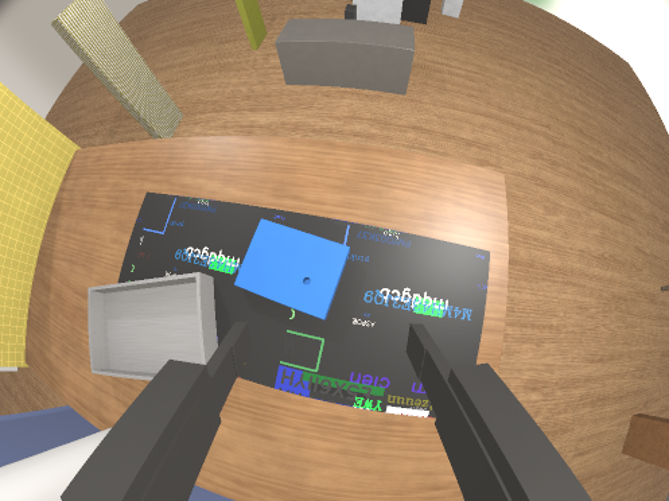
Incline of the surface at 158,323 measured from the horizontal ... 0 deg
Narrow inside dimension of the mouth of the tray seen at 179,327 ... 126 mm
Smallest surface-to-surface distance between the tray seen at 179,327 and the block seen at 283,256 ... 40 mm
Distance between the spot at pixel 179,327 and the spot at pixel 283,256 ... 180 mm
